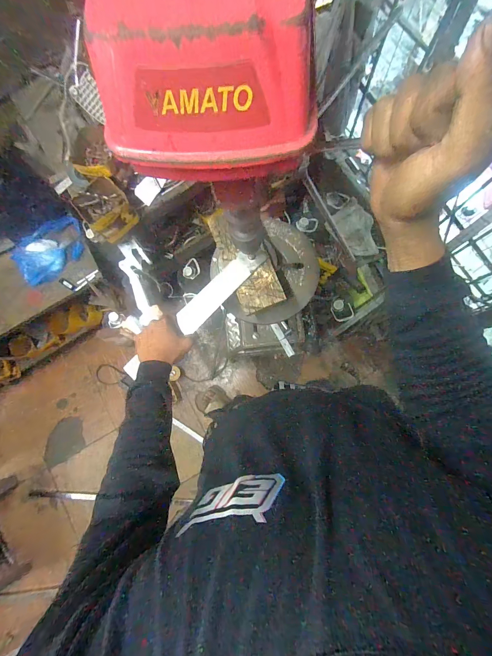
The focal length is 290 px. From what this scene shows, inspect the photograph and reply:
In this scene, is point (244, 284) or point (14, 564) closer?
point (244, 284)

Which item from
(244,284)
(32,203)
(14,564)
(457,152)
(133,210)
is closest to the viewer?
(457,152)

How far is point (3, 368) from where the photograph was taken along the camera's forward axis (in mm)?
1412

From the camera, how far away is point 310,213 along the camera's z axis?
50.56 inches

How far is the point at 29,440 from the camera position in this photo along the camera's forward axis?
167.7 centimetres

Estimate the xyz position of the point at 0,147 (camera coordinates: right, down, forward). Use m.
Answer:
(-0.927, -0.682, 1.082)

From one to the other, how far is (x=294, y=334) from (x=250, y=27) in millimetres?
917

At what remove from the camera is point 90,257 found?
116.7 centimetres

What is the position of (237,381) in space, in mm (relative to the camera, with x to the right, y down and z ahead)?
(-45, 282, 1511)

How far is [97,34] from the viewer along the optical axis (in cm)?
17.1

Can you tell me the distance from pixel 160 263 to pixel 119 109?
1031 millimetres

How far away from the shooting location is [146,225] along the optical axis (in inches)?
43.71

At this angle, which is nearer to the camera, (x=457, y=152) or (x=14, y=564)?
(x=457, y=152)

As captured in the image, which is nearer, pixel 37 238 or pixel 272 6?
pixel 272 6

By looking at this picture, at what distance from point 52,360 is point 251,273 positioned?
1.387 m

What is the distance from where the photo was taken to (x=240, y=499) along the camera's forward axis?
9.04 inches

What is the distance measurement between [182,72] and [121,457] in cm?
47.7

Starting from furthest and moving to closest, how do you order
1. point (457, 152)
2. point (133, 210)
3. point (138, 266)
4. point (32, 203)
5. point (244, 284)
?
point (32, 203) → point (138, 266) → point (133, 210) → point (244, 284) → point (457, 152)

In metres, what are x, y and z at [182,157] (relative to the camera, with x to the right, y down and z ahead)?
(-0.047, -0.125, 0.211)

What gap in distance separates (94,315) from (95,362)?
31.6 cm

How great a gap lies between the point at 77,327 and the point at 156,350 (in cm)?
112.0

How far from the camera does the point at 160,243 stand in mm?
1162

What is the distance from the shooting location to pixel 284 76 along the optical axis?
0.179 metres
